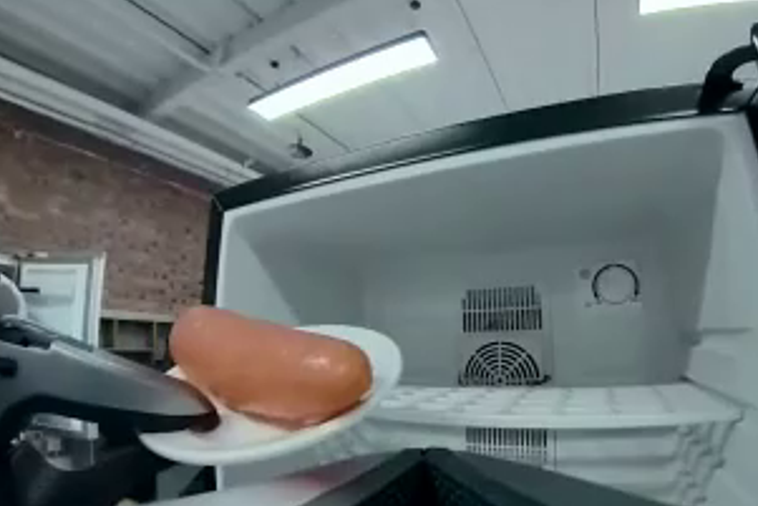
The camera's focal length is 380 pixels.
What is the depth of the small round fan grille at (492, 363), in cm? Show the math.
Actual span ~ 7.2 cm
Edges: (466, 365), (534, 361)
Apparent span = sqrt((534 - 466)**2 + (365 - 361)**2) = 68 px
Depth = focal length * actual span / apparent span = 380 * 7.2 / 68 = 40.2 cm
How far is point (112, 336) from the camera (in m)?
1.984
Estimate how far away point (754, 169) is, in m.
0.155
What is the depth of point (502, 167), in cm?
22.5
